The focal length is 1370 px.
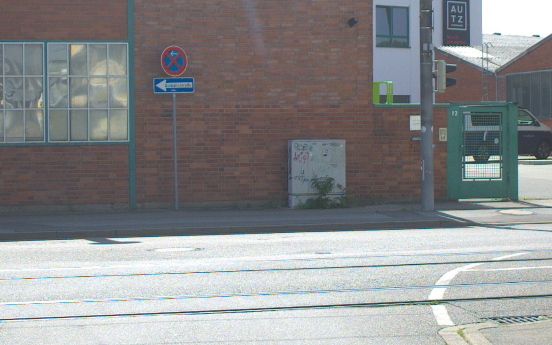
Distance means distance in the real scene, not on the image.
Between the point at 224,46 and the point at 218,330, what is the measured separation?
17.9m

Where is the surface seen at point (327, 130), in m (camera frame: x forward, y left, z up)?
(28.05, -1.06, 0.85)

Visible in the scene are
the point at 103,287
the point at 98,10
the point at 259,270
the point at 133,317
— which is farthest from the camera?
the point at 98,10

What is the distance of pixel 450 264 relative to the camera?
14.5 metres

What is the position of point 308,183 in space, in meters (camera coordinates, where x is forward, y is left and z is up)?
(27.56, -0.66, -0.21)

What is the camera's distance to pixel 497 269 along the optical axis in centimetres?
1401

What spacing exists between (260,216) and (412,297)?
1296 cm

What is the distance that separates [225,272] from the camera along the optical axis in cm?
1395

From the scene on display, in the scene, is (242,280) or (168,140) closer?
(242,280)

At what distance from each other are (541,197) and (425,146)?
2.85 metres

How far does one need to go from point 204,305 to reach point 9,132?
52.2 feet

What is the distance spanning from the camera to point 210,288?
41.4 feet

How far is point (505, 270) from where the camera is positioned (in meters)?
13.9

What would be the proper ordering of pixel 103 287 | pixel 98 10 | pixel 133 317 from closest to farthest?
pixel 133 317, pixel 103 287, pixel 98 10

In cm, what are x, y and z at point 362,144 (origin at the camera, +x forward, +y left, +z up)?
(2824, -178, 57)

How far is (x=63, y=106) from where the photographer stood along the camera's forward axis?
1061 inches

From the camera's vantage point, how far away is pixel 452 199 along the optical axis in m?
28.1

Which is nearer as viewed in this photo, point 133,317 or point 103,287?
point 133,317

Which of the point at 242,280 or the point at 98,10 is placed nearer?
the point at 242,280

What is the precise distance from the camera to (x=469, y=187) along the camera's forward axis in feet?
94.3

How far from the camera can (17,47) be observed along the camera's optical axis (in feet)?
87.8

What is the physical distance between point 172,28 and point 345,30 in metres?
3.56

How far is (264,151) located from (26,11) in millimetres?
5449
